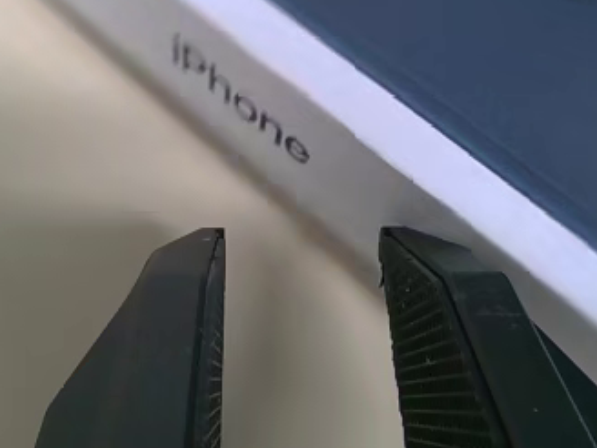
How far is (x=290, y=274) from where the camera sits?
121 mm

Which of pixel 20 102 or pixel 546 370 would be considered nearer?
pixel 546 370

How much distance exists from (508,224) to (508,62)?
0.03 meters

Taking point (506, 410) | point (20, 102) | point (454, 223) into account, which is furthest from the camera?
point (20, 102)

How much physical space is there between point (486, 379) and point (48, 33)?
0.332 feet

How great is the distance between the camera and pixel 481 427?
65mm

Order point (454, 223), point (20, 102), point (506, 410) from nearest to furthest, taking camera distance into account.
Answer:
1. point (506, 410)
2. point (454, 223)
3. point (20, 102)

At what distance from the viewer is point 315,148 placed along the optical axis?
99mm

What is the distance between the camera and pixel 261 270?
120 mm

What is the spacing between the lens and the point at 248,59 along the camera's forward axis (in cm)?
9.4

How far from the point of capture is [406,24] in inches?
3.87

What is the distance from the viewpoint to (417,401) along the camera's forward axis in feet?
0.28

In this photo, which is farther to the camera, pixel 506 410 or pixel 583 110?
pixel 583 110

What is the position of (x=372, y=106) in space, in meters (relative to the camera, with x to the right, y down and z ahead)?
(0.009, -0.015, 0.092)

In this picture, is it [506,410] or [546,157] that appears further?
[546,157]

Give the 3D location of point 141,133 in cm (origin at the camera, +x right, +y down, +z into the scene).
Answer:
(-2.8, -1.6, 12.5)

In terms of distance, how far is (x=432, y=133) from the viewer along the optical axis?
92 millimetres

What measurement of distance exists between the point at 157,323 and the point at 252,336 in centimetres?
4.1

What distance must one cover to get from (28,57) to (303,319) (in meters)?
0.07

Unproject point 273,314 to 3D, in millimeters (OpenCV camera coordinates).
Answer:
(-4, 14, 116)

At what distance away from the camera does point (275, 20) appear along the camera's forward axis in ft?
0.31
